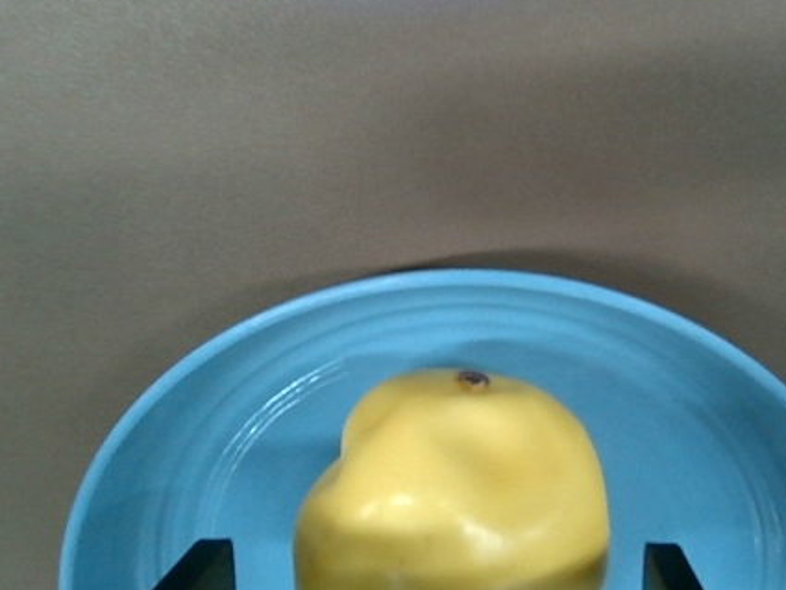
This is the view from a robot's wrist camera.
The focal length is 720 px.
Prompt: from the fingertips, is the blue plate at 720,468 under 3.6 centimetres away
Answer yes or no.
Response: no

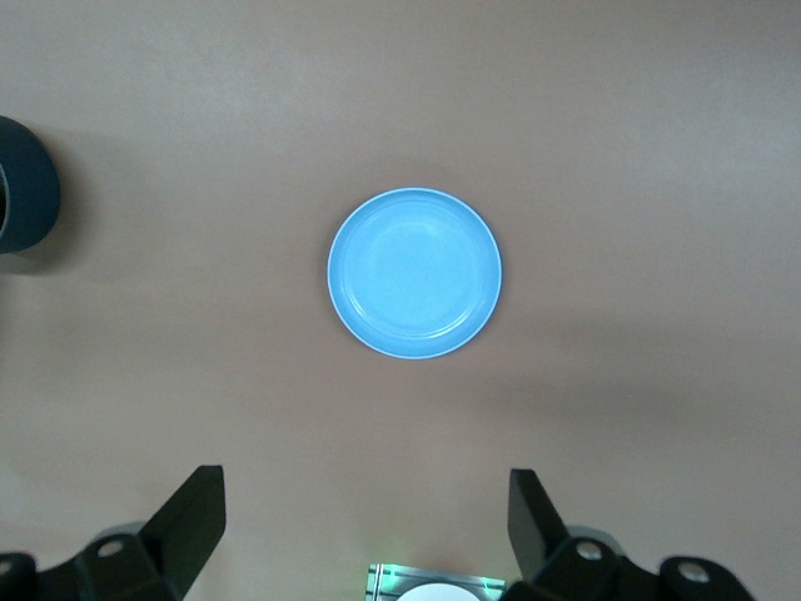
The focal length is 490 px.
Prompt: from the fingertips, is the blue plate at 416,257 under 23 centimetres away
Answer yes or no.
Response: no

